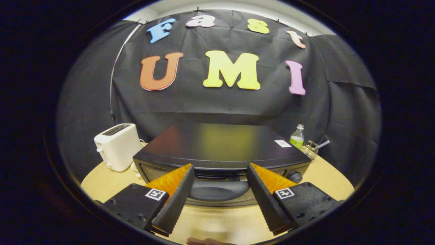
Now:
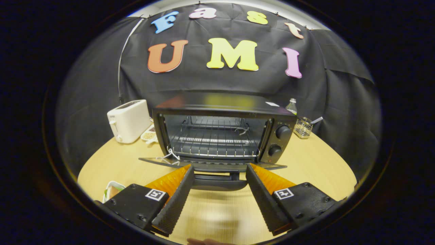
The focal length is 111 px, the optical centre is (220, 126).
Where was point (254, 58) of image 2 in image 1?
[256, 74]
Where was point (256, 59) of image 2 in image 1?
[257, 75]
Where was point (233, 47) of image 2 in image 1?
[233, 61]
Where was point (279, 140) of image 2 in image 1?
hidden
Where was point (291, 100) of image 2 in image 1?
[298, 126]
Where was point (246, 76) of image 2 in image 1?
[247, 95]
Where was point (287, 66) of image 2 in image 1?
[291, 82]
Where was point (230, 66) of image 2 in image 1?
[229, 84]
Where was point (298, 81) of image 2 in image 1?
[301, 98]
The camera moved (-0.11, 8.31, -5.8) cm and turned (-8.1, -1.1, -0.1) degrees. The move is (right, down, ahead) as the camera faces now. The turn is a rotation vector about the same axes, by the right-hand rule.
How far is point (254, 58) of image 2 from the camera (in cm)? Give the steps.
Same point in image 1: (256, 74)
Lens distortion: too large to triangulate
Estimated depth ~ 59.3 cm
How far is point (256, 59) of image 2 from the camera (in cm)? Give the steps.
Same point in image 1: (257, 75)
Lens distortion: too large to triangulate
Estimated depth ~ 59.5 cm
